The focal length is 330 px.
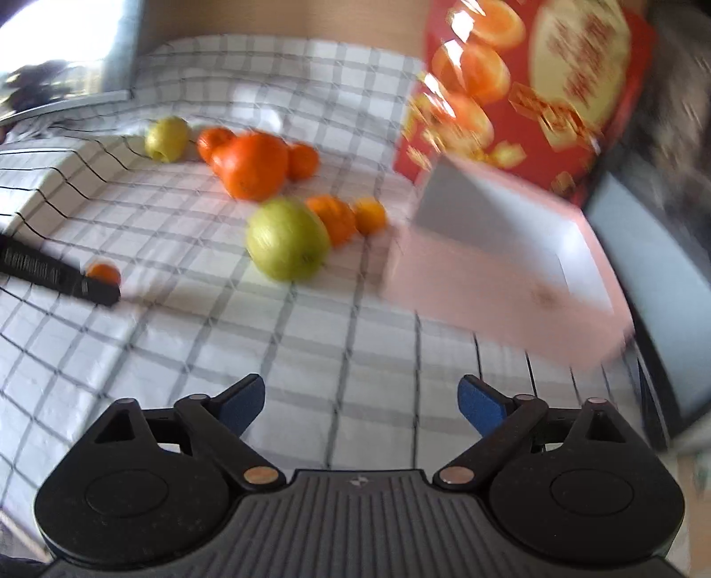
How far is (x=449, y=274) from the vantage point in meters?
0.213

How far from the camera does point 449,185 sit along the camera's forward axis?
35.5 cm

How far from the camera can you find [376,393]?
0.195 m

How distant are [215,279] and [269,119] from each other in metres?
0.262

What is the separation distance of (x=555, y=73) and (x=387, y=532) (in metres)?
0.406

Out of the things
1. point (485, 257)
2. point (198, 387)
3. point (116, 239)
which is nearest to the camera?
point (198, 387)

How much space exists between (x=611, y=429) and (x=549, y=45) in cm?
37.7

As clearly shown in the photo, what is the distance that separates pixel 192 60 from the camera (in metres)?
0.373

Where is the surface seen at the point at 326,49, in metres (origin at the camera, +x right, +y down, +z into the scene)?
(-0.045, -0.348, 0.366)

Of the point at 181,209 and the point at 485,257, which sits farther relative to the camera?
the point at 181,209

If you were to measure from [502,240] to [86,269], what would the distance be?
422 millimetres

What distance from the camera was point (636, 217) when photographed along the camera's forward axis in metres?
0.267

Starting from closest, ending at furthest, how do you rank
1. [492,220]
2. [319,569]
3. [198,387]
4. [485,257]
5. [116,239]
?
[319,569]
[198,387]
[485,257]
[116,239]
[492,220]

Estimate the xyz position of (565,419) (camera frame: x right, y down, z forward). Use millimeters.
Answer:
(56, 32, 73)

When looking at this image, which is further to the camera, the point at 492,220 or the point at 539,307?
the point at 492,220

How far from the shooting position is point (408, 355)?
220 millimetres

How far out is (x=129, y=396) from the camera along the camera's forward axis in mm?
157

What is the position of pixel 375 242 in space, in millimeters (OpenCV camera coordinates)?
(15, -52, 303)

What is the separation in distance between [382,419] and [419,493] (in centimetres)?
13.6

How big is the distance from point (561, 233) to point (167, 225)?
434mm

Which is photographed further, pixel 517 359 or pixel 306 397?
pixel 517 359

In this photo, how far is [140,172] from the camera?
0.339 meters

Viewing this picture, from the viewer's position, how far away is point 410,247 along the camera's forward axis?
209mm
